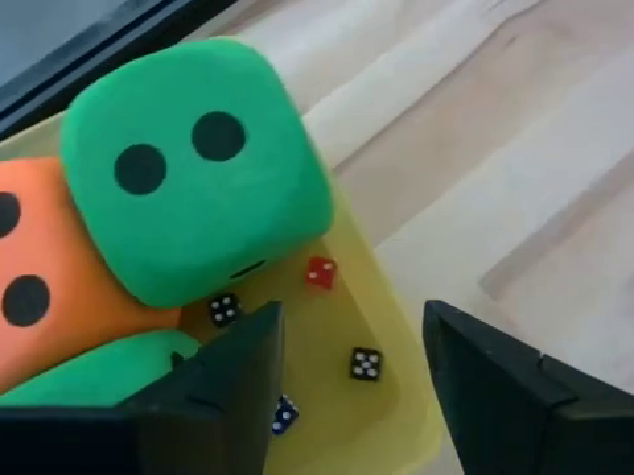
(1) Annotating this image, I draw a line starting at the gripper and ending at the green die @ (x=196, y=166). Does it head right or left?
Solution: left
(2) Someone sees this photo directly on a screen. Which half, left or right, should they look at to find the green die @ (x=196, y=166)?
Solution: left
